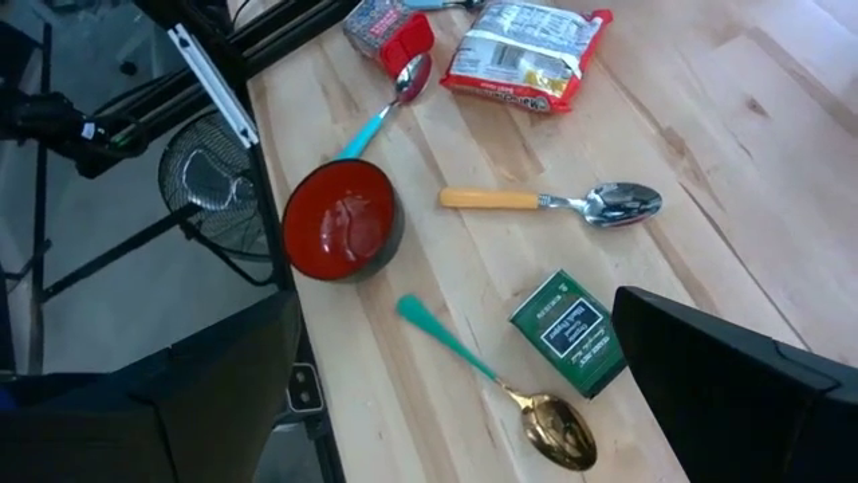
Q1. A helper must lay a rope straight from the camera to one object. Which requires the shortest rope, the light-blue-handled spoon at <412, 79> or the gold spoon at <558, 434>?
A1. the gold spoon

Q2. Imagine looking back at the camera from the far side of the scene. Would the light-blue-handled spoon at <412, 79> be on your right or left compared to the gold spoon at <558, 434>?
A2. right

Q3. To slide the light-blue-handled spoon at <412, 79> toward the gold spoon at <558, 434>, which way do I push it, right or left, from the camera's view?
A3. right

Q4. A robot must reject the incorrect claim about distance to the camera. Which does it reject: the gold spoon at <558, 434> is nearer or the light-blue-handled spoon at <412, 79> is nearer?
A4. the light-blue-handled spoon is nearer

